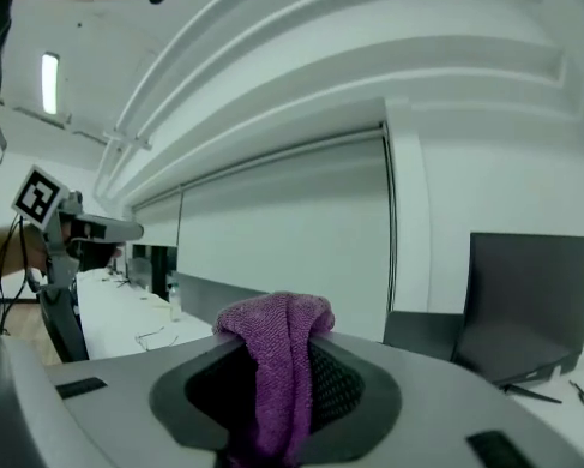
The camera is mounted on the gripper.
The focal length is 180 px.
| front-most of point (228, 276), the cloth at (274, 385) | the cloth at (274, 385) |
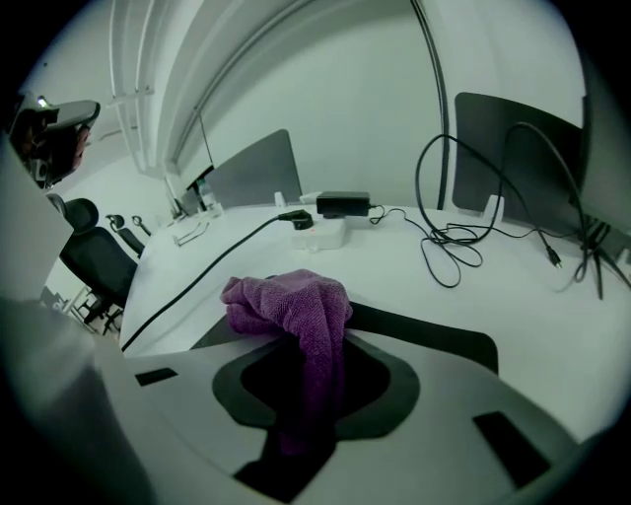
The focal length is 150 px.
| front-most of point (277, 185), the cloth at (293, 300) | the cloth at (293, 300) |
